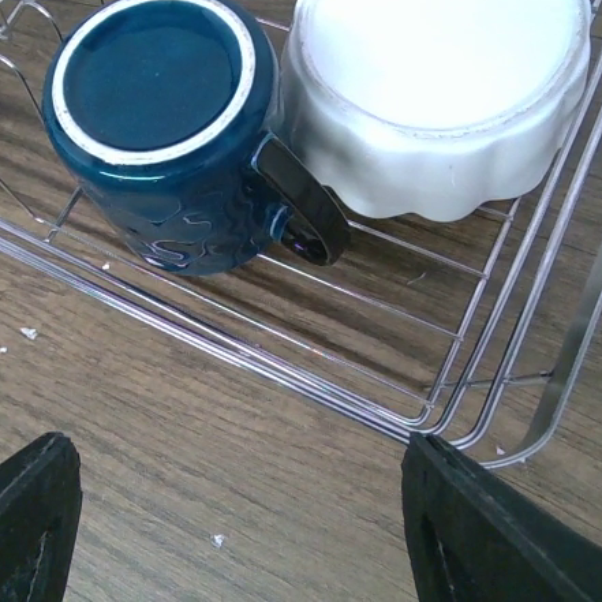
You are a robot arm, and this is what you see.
If the robot picked up the dark blue mug, which horizontal direction would it need to carry it to reach the white scalloped dish at (433, 77)? right
Would a 20 centimeters advance along the gripper axis leave the fingertips short of the level of the white scalloped dish at (433, 77)? No
